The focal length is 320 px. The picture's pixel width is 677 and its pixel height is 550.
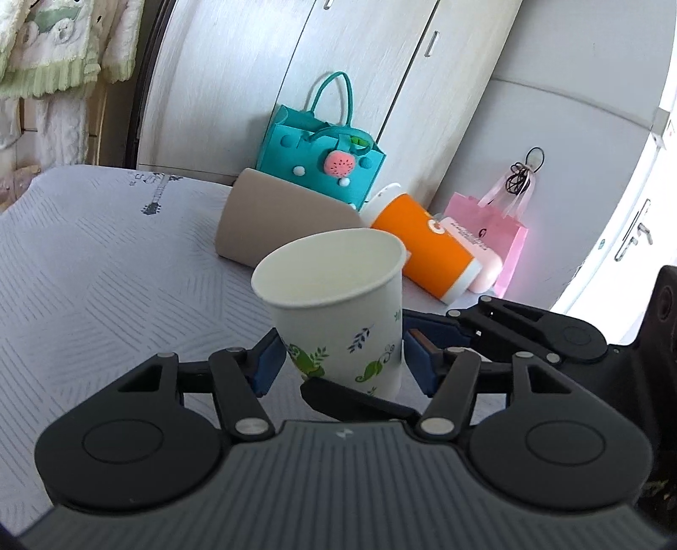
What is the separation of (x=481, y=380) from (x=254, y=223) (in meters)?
0.177

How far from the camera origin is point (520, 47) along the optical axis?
0.826 m

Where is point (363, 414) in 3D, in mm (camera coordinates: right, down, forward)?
(7, 54, 102)

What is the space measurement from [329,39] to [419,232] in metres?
0.688

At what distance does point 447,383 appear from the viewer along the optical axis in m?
0.078

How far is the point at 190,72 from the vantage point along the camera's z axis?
0.617 m

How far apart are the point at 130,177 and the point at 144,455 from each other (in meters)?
0.334

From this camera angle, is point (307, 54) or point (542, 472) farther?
point (307, 54)

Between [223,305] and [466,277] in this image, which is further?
[466,277]

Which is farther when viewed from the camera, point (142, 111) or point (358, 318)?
point (142, 111)

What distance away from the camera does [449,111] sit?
96.3cm

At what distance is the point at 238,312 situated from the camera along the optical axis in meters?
0.205

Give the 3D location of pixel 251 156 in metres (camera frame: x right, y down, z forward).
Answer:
(-0.255, -0.288, 0.822)

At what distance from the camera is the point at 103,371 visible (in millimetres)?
123

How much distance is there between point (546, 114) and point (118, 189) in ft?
3.510

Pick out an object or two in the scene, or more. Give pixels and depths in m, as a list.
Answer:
- tan cup [275,224]: 0.220 m
- paper cup [339,313]: 0.102 m

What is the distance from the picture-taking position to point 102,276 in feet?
0.560

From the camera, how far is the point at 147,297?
7.01 inches
